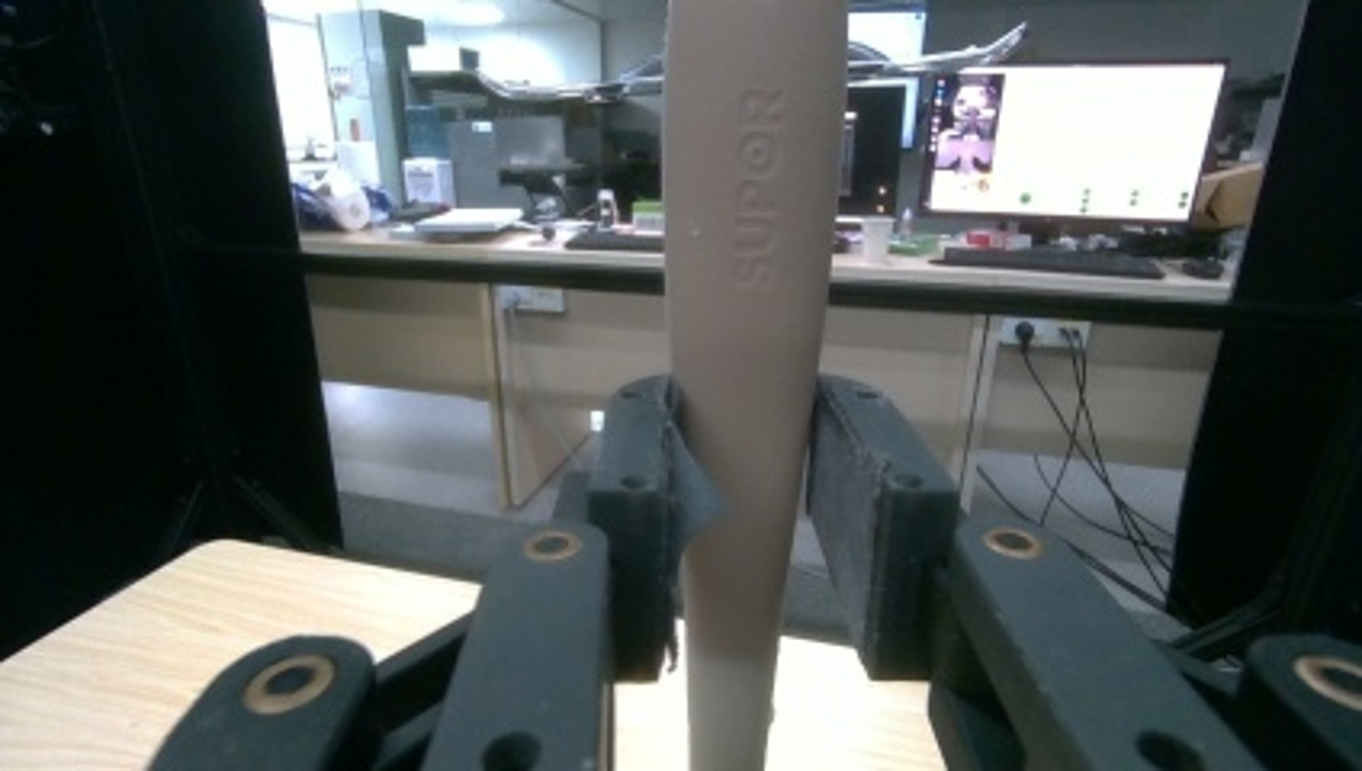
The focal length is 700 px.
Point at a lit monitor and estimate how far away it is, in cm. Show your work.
Position in the image: (1071, 136)
Edge pixels: (1074, 65), (1074, 216)
Size in pixels = 216 - 65 = 151 px
True size ≈ 33.6 cm
Distance = focal length × true size / size in pixels = 700 × 33.6 / 151 = 155.8 cm
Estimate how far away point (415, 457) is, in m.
2.301
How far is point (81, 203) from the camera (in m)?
1.235
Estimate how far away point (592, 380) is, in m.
1.816
